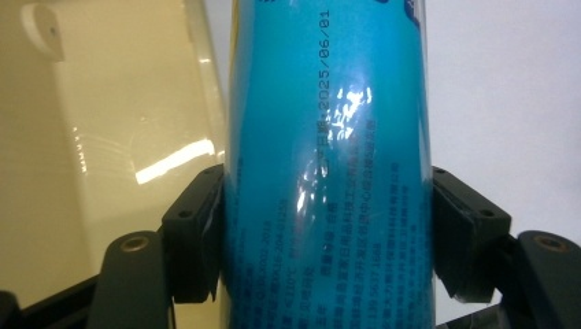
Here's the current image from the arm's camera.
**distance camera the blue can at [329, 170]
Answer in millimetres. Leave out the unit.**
69

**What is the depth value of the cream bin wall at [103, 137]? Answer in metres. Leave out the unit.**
0.290

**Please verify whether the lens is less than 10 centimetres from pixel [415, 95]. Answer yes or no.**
Yes

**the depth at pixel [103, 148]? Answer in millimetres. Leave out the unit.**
290

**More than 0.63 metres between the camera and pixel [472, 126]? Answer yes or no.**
No

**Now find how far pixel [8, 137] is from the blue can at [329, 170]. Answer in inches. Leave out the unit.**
10.9

